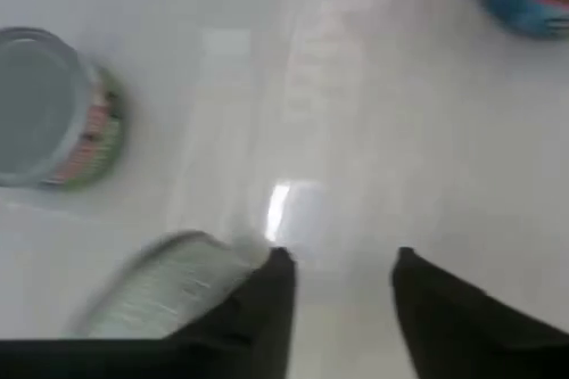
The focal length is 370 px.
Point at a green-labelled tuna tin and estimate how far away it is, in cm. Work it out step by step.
Location: (33, 122)
Endpoints: (33, 29), (33, 186)
Size in pixels = 186 - 29 = 157 px
Actual size ~ 7.9 cm
Depth = focal length * actual size / size in pixels = 370 * 7.9 / 157 = 18.6 cm
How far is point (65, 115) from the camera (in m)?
0.184
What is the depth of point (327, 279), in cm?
19.4
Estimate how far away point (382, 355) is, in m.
0.189
